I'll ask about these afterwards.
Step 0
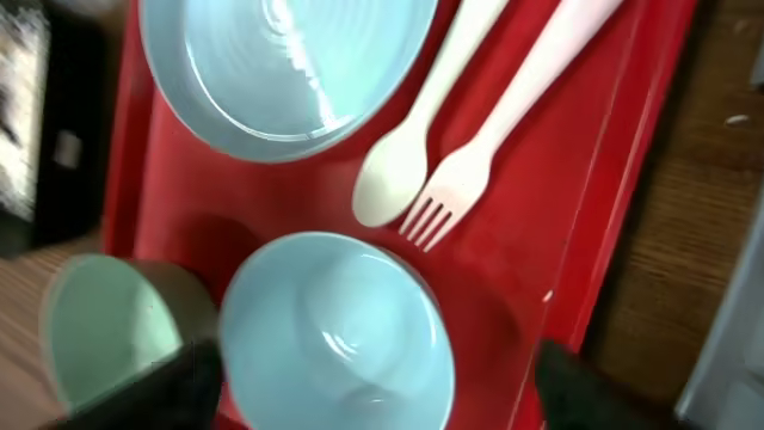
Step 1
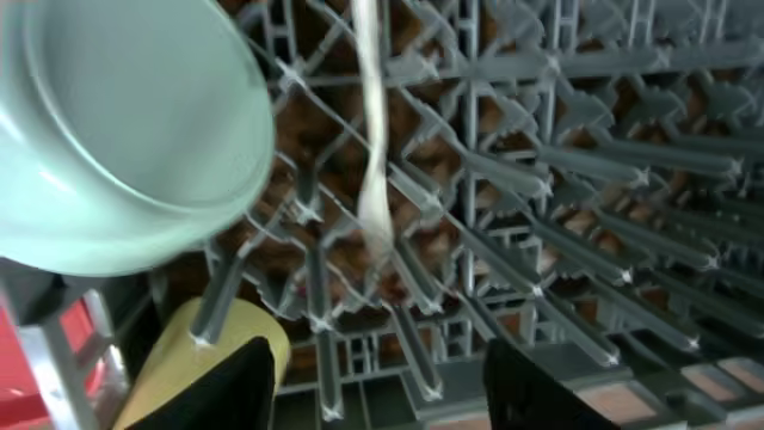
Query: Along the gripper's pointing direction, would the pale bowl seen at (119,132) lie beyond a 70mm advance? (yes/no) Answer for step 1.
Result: no
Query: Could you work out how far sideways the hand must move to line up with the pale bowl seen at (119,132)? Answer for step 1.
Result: I need to move sideways to line up with the pale bowl seen at (119,132), and the move is 75mm left.
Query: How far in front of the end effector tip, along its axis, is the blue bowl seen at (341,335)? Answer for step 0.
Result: Ignoring sideways offset, the blue bowl seen at (341,335) is ahead of the fingertips along the gripper's pointing direction by 103mm.
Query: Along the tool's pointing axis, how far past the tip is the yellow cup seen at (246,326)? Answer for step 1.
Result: The remaining forward travel before the fingers are even with the yellow cup seen at (246,326) is 98mm.
